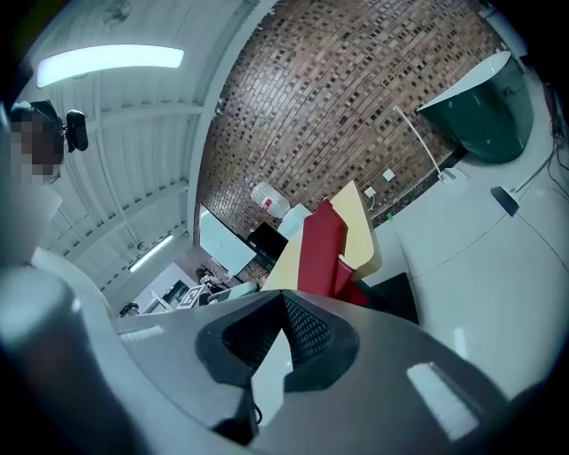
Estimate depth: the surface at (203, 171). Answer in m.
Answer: About 2.04 meters.
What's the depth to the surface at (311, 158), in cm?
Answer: Estimated at 132 centimeters.
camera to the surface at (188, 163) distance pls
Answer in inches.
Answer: Approximately 88 inches.
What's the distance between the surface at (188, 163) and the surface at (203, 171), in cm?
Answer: That's roughly 63 centimeters.
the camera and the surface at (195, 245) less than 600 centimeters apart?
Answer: yes
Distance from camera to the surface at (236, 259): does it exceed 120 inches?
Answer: no
